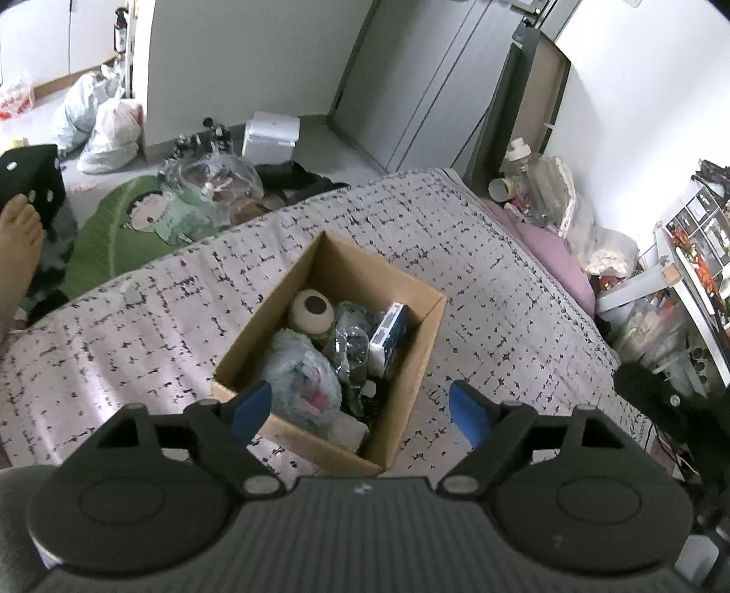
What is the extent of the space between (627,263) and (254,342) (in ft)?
2.651

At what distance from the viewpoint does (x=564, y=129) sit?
813mm

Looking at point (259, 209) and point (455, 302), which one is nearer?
point (455, 302)

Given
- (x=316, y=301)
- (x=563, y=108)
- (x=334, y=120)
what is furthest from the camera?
(x=334, y=120)

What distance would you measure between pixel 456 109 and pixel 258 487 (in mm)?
1293

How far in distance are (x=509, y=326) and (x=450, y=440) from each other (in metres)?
0.221

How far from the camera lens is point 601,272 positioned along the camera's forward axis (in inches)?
26.53

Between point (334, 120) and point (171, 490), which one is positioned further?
point (334, 120)

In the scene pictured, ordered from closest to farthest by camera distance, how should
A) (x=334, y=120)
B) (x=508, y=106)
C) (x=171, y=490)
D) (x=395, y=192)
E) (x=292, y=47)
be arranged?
(x=171, y=490) < (x=395, y=192) < (x=508, y=106) < (x=292, y=47) < (x=334, y=120)

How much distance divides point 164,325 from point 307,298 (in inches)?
6.28

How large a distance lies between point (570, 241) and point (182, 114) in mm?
1306

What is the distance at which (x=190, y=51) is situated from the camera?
2.555 feet

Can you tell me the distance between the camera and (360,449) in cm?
31.0

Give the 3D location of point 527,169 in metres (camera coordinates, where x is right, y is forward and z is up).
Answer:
(0.404, 0.708, 0.329)

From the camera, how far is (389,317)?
0.353 metres

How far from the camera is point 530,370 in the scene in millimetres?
448

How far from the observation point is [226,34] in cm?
80.6

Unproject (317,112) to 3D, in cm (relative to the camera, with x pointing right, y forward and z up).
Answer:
(-20.7, 141.8, 91.0)

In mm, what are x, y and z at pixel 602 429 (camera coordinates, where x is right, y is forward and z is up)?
(68, 73, -36)

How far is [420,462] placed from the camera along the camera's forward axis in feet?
1.055

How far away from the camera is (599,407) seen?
0.455m

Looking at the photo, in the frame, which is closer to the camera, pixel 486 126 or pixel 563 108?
pixel 486 126

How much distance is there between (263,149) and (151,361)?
1038 millimetres
